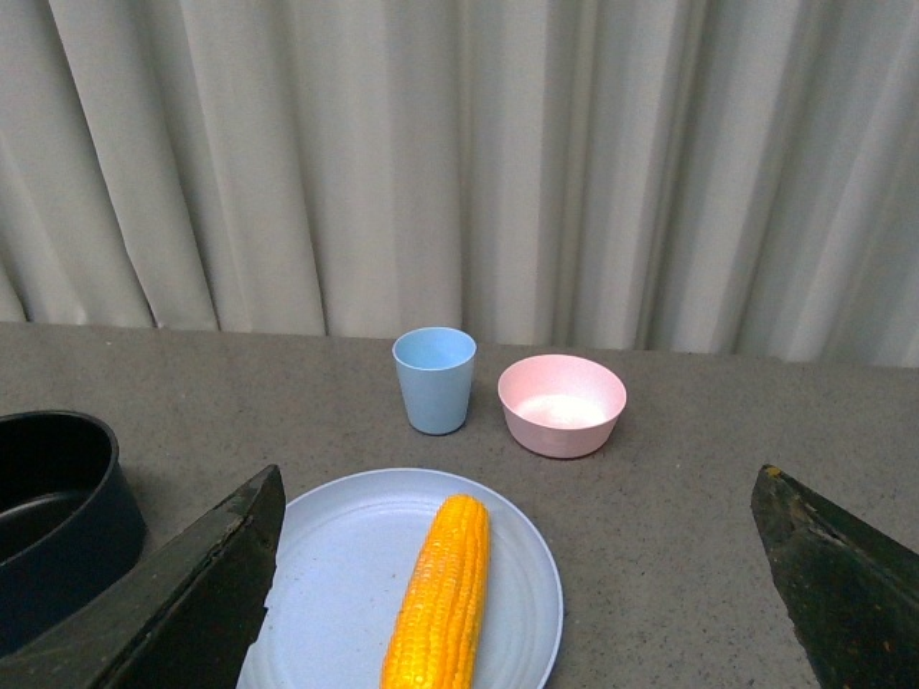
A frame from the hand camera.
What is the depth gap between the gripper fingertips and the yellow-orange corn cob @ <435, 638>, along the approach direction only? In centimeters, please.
12 cm.
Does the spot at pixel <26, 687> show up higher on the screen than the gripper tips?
No.
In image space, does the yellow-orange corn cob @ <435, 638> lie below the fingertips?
Yes.
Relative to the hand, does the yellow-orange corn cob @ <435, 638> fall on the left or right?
left
